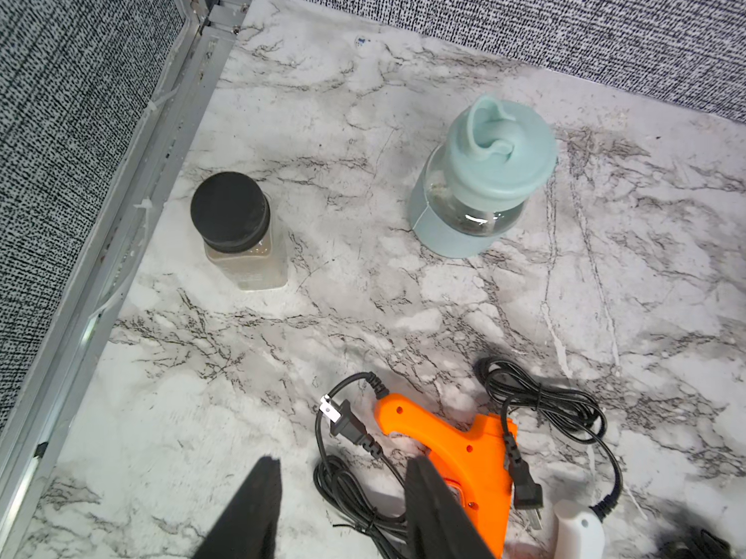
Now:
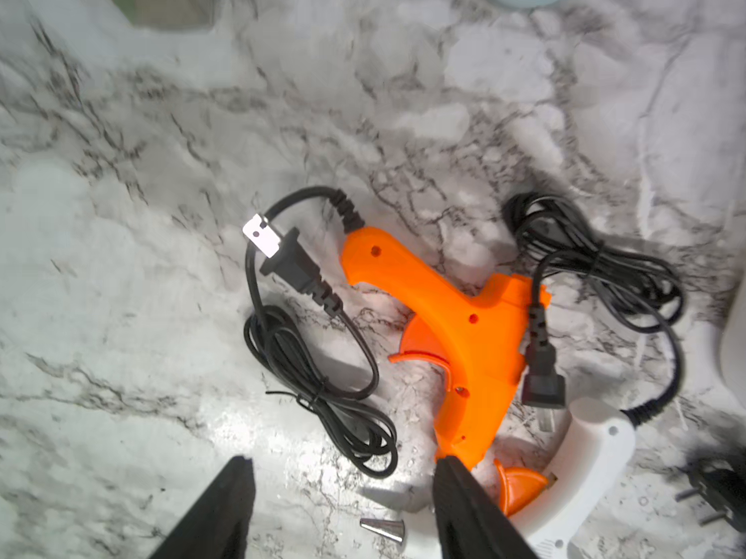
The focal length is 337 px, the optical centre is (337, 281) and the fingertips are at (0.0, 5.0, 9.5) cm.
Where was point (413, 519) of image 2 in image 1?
out of view
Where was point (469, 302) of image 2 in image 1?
[464, 436]
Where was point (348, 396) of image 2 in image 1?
[393, 521]
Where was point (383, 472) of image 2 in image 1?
out of view
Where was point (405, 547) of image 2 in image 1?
out of view
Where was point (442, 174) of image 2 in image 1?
[431, 351]
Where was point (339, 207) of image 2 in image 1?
[372, 383]
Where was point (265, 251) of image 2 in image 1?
[333, 420]
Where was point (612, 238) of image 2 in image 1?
[547, 379]
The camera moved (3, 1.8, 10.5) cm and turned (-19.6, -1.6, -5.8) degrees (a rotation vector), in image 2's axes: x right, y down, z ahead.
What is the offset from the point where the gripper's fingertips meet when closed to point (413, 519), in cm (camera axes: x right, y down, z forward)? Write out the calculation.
In image 1: out of view, so can't triangulate
Estimated depth ~ 18.8 cm
Right of the camera ~ 4.2 cm
Down from the camera ~ 12.4 cm
Offset = (right, down, depth) - fingertips = (4.2, 12.4, 18.8) - (0.0, 5.0, 9.5) = (4.2, 7.4, 9.3) cm
Between the fingers? no
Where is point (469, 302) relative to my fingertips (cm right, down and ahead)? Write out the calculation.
In image 1: (464, 436)
Lens distortion: small, but non-square pixels can throw off triangulation
Estimated depth ~ 16.5 cm
Right of the camera = (x - centre x) * depth / focal length = (469 - 337) * 16.5 / 337 = 6.5 cm
Down from the camera = (y - centre y) * depth / focal length = (302 - 281) * 16.5 / 337 = 1.0 cm
Offset = (right, down, depth) - fingertips = (6.5, 1.0, 16.5) - (0.0, 5.0, 9.5) = (6.5, -4.0, 7.0) cm
Between the fingers? no
